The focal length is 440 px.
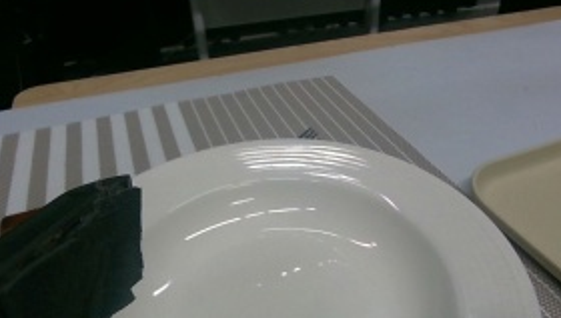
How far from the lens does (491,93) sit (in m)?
0.392

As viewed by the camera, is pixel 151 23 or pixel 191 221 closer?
pixel 191 221

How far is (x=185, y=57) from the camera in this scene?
1.893 metres

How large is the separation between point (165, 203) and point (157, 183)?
0.046 ft

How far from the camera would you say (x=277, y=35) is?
2.007 metres

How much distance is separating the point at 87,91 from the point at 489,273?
16.79 inches

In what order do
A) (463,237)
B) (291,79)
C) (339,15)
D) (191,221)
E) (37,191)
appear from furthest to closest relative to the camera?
(339,15) → (291,79) → (37,191) → (191,221) → (463,237)

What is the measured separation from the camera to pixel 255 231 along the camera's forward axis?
0.795ft

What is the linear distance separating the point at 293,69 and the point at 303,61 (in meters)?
0.070

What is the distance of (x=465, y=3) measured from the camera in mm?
2398

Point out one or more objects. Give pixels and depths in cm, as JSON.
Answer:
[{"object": "plate", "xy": [309, 277], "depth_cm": 21.7}]

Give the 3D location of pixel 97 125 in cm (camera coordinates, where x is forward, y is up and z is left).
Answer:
(36.9, 2.8, 14.9)

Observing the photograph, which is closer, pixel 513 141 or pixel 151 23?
pixel 513 141

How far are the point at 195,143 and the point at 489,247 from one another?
8.87 inches

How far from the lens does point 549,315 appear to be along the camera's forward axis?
197mm

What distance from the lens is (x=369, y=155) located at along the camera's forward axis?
25.6 centimetres

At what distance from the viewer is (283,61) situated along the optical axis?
1.697 feet

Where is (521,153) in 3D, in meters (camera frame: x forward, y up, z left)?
(0.287, 0.004, -0.166)
